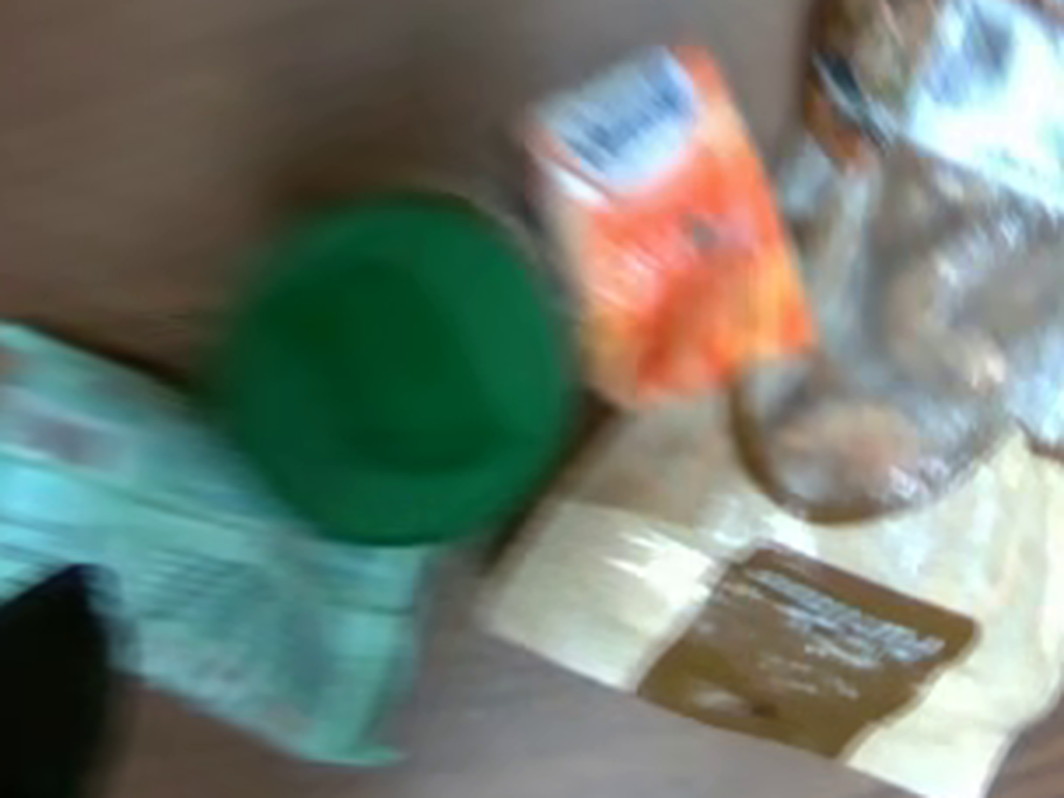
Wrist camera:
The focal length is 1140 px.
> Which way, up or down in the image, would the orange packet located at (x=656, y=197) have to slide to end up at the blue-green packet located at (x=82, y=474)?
down
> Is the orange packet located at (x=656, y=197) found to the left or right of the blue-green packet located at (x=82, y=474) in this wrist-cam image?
right
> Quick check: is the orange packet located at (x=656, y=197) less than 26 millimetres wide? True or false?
false
